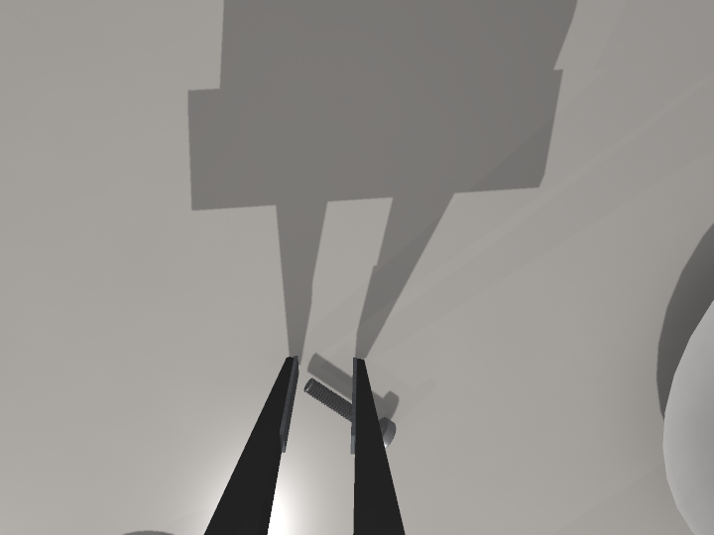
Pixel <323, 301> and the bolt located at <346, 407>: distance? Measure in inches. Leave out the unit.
1.6
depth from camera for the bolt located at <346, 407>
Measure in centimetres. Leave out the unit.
16.2
